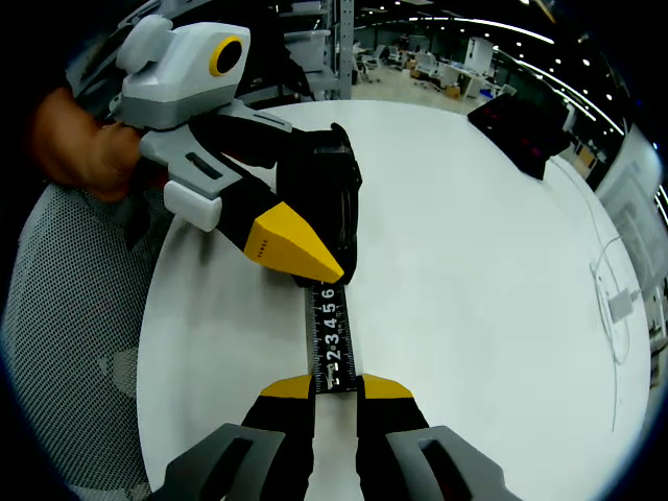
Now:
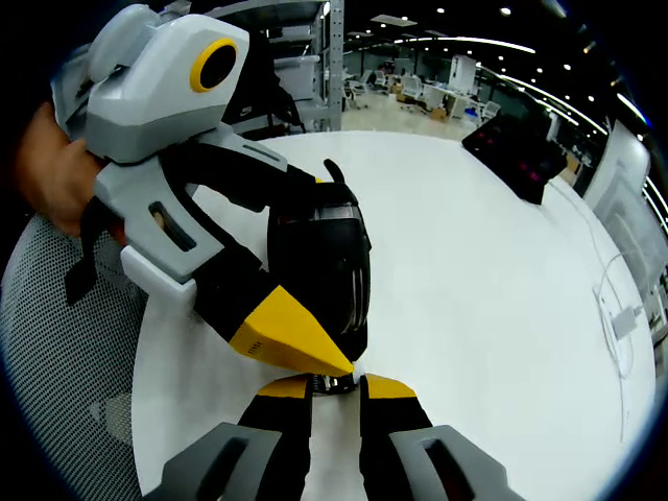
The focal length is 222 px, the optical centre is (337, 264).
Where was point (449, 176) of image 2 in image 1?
[450, 144]
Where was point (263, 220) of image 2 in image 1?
[272, 173]
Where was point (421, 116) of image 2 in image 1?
[434, 93]
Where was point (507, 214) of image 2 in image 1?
[505, 182]
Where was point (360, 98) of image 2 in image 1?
[373, 72]
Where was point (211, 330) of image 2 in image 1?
[220, 265]
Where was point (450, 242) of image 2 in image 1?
[444, 198]
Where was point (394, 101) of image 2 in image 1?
[407, 77]
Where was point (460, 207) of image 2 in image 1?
[458, 170]
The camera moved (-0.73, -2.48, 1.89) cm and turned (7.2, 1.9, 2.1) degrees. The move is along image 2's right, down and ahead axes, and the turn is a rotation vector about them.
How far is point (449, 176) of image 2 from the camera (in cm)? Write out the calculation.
Same point in image 1: (450, 144)
Lens distortion: too large to triangulate
Depth by eye: about 26.4 cm
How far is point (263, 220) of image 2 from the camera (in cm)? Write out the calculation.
Same point in image 1: (272, 173)
Lens distortion: too large to triangulate
Depth by eye: about 21.8 cm
